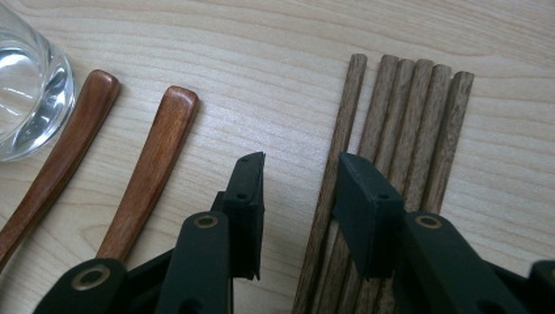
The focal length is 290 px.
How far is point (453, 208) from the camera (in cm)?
11.2
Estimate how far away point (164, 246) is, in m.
0.119
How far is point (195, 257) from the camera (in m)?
0.056
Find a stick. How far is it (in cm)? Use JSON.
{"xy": [101, 87], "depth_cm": 12.8}
